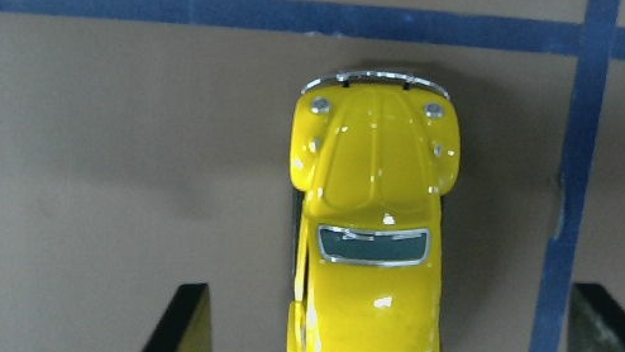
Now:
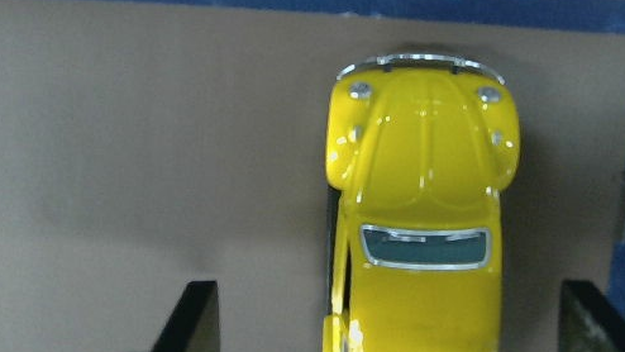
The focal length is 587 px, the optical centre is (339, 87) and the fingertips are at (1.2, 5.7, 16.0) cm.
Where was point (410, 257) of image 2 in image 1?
[360, 254]
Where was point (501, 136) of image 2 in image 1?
[443, 146]
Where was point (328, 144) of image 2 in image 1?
[292, 152]
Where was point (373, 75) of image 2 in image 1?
[333, 90]
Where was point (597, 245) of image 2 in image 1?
[533, 239]
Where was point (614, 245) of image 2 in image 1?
[548, 239]
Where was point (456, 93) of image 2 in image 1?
[404, 108]
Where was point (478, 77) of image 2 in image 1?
[426, 93]
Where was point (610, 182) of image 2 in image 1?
[545, 184]
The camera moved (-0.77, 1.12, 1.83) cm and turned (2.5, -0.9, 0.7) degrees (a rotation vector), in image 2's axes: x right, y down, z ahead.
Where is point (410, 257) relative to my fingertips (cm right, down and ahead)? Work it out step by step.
Match in image 1: (360, 254)
Lens distortion: small
Corrected for the turn = (360, 254) rotated by (-2.5, 0.9, -0.7) degrees = (372, 282)
Parallax in x = 372 - 410 = -38 px
Pixels from centre = 372 - 339 = 33 px
Depth = (focal length · move right - pixels from centre · move ahead) / parallax = (587 · (-0.77) - 33 · 1.83) / (-38) = (-451.99 - 60.39) / (-38) = -512.38 / (-38) = 13.5 cm
Right of the camera = (x - centre x) · depth / focal length = (410 - 339) · 13.5 / 587 = 1.6 cm
Down from the camera = (y - centre y) · depth / focal length = (257 - 87) · 13.5 / 587 = 3.9 cm
Offset = (right, down, depth) - fingertips = (1.6, 3.9, 13.5) - (1.2, 5.7, 16.0) = (0.4, -1.8, -2.5) cm
Between the fingers? no
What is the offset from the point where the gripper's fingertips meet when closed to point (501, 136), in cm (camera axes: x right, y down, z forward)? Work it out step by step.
Match in image 1: (443, 146)
Lens distortion: small
Corrected for the turn = (443, 146) rotated by (-2.5, 0.9, -0.7) degrees = (454, 171)
Parallax in x = 454 - 501 = -47 px
Pixels from centre = 454 - 339 = 115 px
Depth = (focal length · move right - pixels from centre · move ahead) / parallax = (587 · (-0.77) - 115 · 1.83) / (-47) = (-451.99 - 210.45) / (-47) = -662.44 / (-47) = 14.1 cm
Right of the camera = (x - centre x) · depth / focal length = (501 - 339) · 14.1 / 587 = 3.9 cm
Down from the camera = (y - centre y) · depth / focal length = (136 - 87) · 14.1 / 587 = 1.2 cm
Offset = (right, down, depth) - fingertips = (3.9, 1.2, 14.1) - (1.2, 5.7, 16.0) = (2.7, -4.5, -1.9) cm
Between the fingers? no
